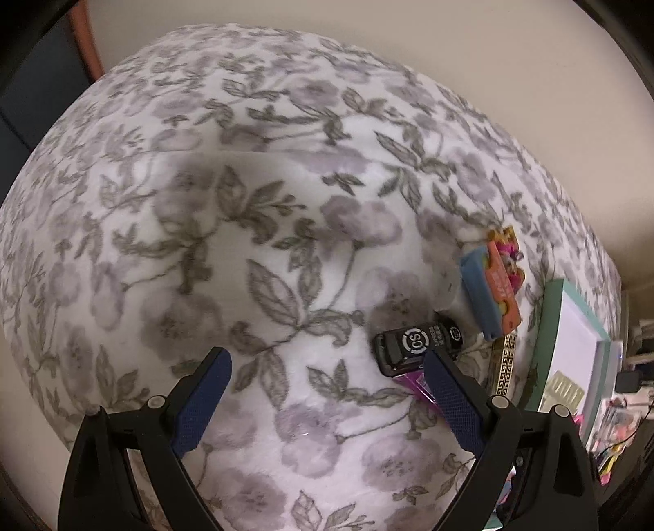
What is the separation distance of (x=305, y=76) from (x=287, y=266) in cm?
25.7

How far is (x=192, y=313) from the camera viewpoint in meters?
0.17

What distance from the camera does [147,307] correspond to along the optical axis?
160 mm

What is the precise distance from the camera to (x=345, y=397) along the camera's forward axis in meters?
0.17

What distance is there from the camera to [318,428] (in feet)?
0.52

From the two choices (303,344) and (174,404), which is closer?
(174,404)

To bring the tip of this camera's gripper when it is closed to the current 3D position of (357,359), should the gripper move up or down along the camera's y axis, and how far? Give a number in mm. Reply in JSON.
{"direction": "down", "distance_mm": 22}

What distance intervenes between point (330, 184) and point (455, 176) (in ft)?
0.46

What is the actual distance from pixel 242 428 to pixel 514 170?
0.43m

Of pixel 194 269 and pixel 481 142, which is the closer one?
pixel 194 269

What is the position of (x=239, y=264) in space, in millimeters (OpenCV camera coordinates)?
(-64, -12, 178)

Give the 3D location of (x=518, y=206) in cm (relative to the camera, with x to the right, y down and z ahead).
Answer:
(24.0, -9.3, 23.6)

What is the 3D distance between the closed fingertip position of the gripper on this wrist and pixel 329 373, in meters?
0.05

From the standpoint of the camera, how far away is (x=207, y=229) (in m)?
0.18

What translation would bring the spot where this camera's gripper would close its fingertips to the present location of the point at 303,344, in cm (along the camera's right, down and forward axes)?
(-1.6, 1.0, 4.2)

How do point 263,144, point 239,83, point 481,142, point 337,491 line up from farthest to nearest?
point 481,142 → point 239,83 → point 263,144 → point 337,491

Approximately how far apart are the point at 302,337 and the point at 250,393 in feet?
0.18

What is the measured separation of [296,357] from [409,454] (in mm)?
125

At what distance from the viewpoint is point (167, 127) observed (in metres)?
0.20

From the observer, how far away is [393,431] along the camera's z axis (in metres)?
0.17

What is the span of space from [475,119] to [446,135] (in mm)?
108

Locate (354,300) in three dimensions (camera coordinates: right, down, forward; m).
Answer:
(0.021, 0.014, 0.185)

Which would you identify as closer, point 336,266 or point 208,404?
point 208,404

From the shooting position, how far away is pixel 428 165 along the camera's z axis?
0.734 feet

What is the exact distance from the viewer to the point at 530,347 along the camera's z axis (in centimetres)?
19.9

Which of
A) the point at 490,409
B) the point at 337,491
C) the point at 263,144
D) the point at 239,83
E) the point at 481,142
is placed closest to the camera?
the point at 490,409

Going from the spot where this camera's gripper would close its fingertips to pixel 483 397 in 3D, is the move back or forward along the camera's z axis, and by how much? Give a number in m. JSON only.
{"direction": "back", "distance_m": 0.059}
